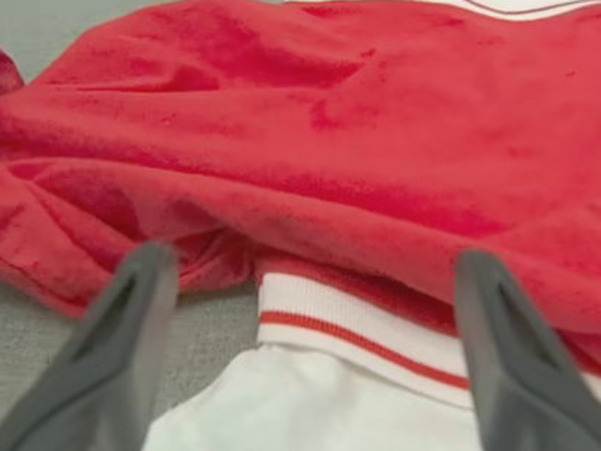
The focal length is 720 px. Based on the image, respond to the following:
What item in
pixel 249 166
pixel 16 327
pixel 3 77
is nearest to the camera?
pixel 16 327

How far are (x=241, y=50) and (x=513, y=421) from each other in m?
0.234

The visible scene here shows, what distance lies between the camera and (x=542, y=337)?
0.293ft

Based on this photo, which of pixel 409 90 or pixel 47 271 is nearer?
pixel 47 271

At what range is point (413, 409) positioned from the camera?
16.8 cm

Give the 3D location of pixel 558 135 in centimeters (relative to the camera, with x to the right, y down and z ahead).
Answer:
(8.9, -3.1, 24.3)

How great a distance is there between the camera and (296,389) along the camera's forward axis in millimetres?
165

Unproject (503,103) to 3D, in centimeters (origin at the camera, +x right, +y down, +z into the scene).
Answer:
(7.5, -4.5, 26.0)

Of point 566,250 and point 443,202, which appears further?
point 443,202

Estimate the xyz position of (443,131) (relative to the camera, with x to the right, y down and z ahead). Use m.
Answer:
(0.051, -0.034, 0.250)

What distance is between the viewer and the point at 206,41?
11.52 inches

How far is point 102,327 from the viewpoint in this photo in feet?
0.300

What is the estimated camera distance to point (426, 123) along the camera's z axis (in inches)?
10.08

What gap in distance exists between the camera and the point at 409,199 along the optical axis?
213 millimetres

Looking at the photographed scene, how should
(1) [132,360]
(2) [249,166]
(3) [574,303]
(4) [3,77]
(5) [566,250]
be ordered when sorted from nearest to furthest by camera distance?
1. (1) [132,360]
2. (3) [574,303]
3. (5) [566,250]
4. (2) [249,166]
5. (4) [3,77]

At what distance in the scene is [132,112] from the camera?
249 millimetres

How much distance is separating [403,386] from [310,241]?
4.3 cm

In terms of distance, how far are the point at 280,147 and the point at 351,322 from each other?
0.289 feet

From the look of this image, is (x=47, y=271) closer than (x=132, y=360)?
No

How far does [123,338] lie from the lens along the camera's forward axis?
8.9 centimetres

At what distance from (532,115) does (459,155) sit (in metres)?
0.037

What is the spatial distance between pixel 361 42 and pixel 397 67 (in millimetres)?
26

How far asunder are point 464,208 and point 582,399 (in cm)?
13.3
